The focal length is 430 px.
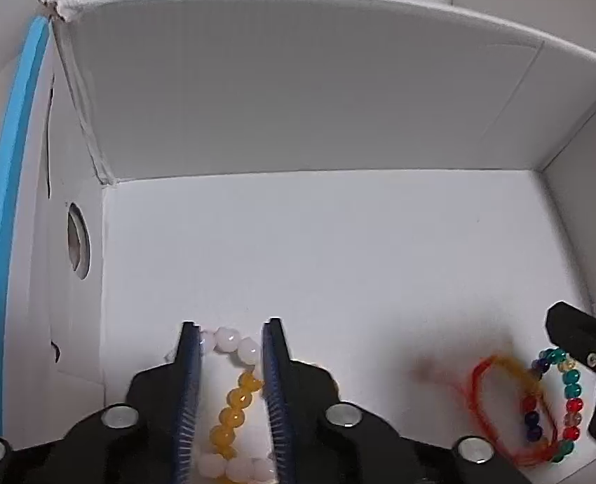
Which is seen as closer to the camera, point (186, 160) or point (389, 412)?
point (389, 412)

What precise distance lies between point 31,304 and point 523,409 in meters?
0.26

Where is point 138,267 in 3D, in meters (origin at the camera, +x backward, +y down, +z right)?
(-0.214, 0.013, -0.082)

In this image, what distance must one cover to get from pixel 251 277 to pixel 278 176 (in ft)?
0.22

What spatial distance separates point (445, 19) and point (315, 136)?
0.10 m

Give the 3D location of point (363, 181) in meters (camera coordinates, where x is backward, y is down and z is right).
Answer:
(-0.268, -0.037, 0.042)

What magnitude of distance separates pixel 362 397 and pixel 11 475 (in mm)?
178

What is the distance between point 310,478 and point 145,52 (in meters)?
0.16

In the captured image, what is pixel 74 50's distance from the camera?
144 millimetres

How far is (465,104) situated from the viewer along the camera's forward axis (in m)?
0.23

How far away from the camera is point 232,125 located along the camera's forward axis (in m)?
0.21

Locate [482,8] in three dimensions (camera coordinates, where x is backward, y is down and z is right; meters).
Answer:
(-0.352, -0.225, 0.190)

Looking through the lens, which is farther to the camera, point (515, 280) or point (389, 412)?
point (515, 280)

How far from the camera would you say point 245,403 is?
7.46 inches

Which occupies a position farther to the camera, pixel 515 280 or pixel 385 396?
pixel 515 280

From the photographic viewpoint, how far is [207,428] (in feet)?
0.60

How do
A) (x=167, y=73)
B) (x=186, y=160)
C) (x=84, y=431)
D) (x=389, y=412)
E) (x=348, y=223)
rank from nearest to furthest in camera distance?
(x=84, y=431)
(x=167, y=73)
(x=389, y=412)
(x=186, y=160)
(x=348, y=223)

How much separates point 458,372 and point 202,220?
0.17 metres

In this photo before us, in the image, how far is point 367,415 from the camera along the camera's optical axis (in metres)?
0.08

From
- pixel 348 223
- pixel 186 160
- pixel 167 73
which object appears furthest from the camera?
pixel 348 223

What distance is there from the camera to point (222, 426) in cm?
18.3

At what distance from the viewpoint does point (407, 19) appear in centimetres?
17.1

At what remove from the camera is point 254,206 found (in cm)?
24.3
